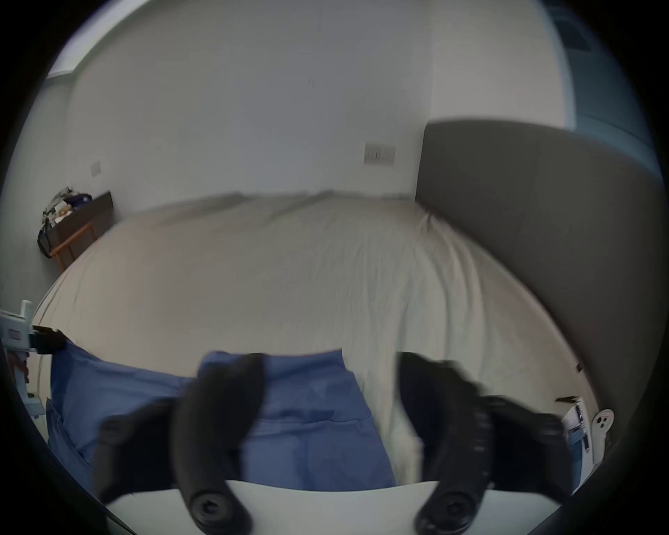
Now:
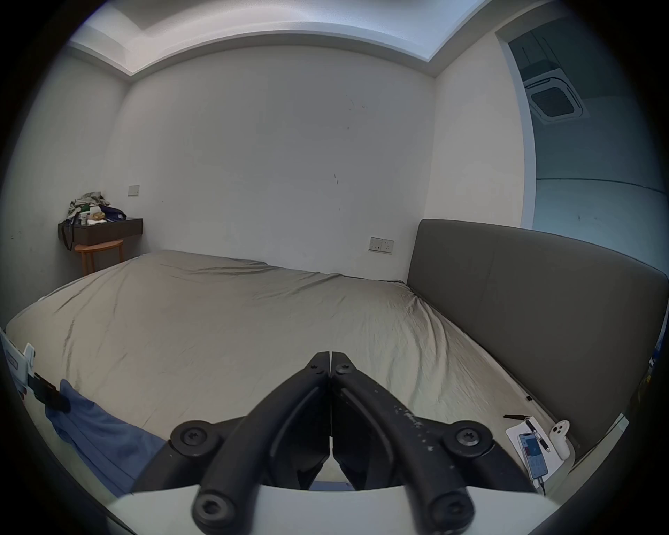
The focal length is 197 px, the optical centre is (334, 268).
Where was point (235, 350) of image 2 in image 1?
[172, 319]
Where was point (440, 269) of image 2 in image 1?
[459, 177]
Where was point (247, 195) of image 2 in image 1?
[206, 125]
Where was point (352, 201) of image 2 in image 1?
[335, 102]
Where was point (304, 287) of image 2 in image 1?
[282, 213]
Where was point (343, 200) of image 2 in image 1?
[323, 102]
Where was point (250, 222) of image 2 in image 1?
[214, 153]
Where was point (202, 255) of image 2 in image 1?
[173, 206]
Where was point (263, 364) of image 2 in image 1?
[201, 337]
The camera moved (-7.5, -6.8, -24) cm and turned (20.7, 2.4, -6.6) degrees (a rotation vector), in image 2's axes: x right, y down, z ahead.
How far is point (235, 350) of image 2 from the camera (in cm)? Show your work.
In image 1: (172, 319)
Lens distortion: too large to triangulate
Depth ≈ 47.6 cm
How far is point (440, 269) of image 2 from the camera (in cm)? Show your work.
In image 1: (459, 177)
Lens distortion: too large to triangulate
Depth ≈ 100.6 cm
